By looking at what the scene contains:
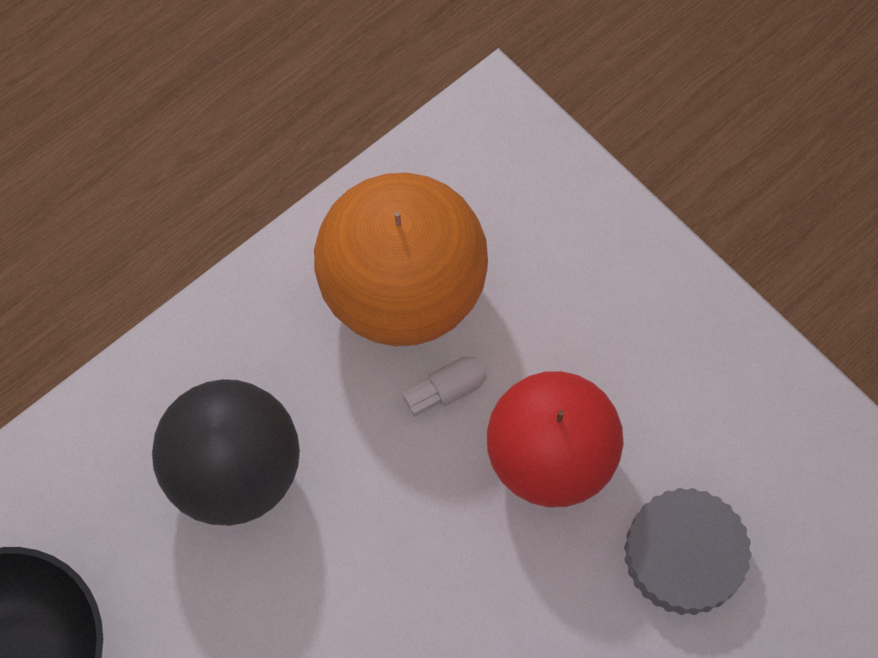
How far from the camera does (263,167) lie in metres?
1.554

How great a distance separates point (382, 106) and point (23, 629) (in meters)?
1.049

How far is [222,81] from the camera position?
1.597m

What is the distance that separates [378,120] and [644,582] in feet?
3.407

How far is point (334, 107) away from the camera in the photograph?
5.192ft

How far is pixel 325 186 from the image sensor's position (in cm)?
70.8

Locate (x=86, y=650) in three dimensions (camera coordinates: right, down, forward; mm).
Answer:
(-158, 144, 607)

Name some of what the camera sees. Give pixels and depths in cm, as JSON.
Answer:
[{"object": "cap", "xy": [687, 551], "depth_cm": 62.0}]

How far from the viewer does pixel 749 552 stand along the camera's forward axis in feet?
2.034

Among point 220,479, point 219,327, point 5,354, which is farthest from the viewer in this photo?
point 5,354

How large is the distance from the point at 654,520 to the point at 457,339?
13.3 cm

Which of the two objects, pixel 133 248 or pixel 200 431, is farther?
pixel 133 248

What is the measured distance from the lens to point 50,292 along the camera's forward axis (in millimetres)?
1498

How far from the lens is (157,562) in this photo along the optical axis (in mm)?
635

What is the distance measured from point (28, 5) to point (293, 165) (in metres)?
0.397

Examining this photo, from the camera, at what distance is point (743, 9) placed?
1.629m

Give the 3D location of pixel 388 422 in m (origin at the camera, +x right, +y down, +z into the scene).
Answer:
(-0.024, 0.046, 0.660)

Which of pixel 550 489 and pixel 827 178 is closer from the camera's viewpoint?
pixel 550 489
